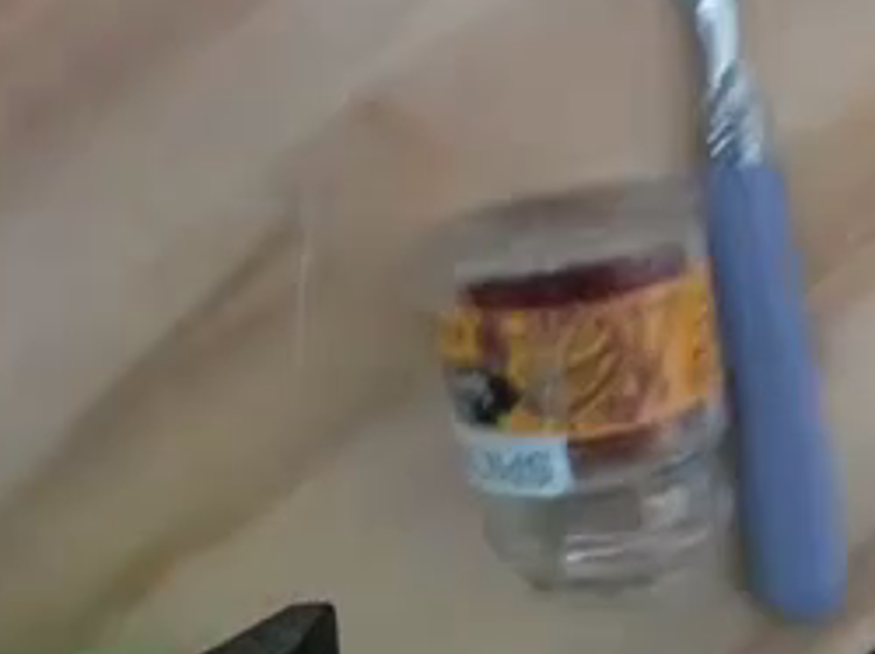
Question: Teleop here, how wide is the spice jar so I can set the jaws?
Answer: 4.0 centimeters

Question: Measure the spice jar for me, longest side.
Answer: 6.5 centimeters

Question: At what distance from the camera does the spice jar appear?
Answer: 15.6 centimeters

